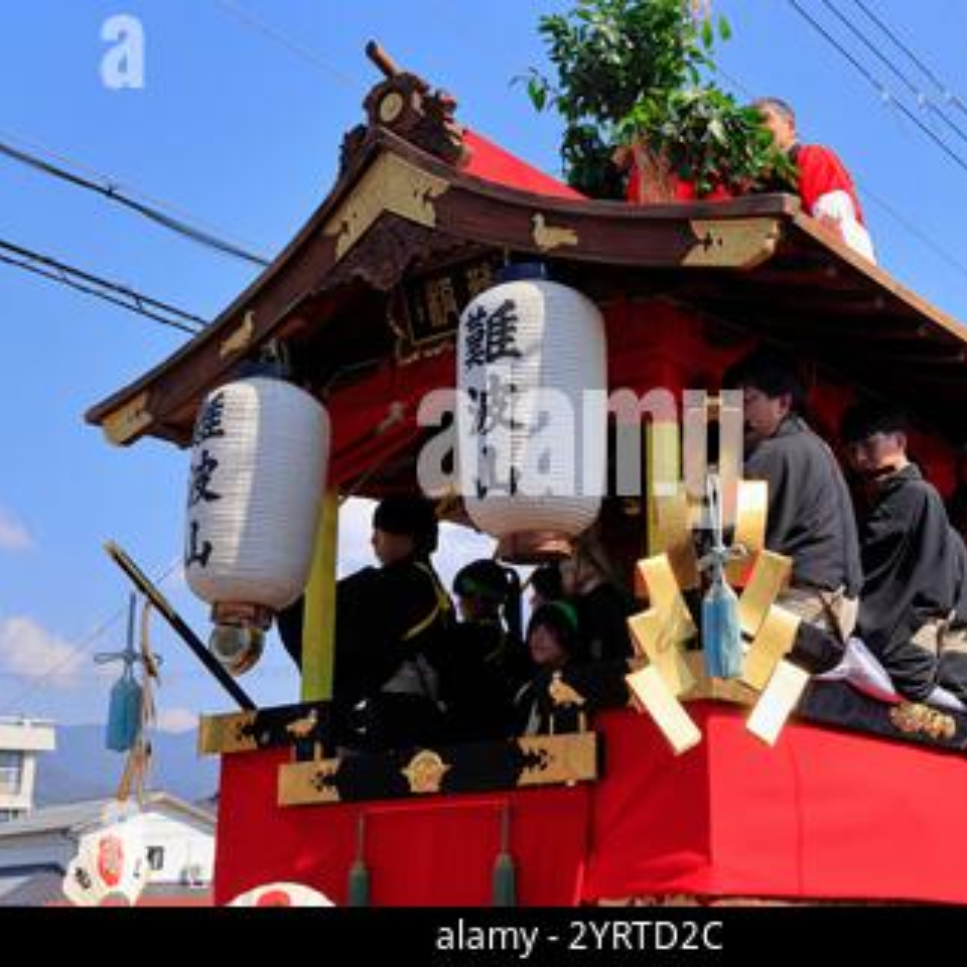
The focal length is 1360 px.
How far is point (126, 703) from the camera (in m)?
6.039
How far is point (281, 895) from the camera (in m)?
4.293
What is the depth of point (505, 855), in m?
4.637
